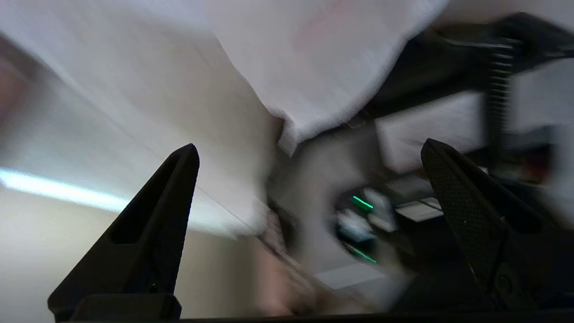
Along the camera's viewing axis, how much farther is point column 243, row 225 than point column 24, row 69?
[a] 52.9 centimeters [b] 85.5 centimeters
[a] 52.9 centimeters
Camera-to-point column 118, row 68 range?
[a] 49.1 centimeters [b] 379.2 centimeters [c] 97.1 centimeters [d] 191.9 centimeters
[a] 49.1 centimeters
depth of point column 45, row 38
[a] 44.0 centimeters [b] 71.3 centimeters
[a] 44.0 centimeters
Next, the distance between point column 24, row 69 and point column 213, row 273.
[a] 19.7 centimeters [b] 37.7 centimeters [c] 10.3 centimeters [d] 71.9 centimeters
[d] 71.9 centimeters
